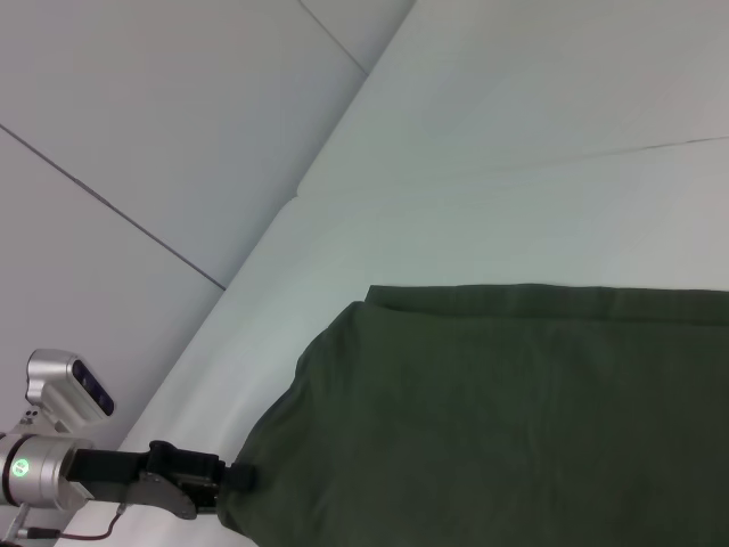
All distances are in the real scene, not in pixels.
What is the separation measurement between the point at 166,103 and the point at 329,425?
0.528m

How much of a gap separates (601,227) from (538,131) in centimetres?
15.5

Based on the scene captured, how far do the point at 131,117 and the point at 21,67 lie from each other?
0.423 feet

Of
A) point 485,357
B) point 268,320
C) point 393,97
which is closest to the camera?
point 485,357

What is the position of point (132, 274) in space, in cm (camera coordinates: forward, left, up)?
(87.1, 30.0, 0.2)

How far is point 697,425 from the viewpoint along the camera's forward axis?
33.2cm

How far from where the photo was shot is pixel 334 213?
803mm

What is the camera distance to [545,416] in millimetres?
399

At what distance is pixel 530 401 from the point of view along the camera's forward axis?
1.357 feet

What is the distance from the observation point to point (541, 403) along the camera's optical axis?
407mm

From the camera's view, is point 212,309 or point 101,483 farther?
point 212,309

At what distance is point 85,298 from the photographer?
84.4 cm

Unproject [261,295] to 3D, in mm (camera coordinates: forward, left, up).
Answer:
(813, 130, -24)

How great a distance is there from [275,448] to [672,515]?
34.1 cm

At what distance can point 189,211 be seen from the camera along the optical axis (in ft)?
2.969

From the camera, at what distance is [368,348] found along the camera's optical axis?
0.565 m

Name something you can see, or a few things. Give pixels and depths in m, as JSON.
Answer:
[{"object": "table", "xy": [547, 103], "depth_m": 0.603}, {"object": "shirt", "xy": [513, 423], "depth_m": 0.413}]
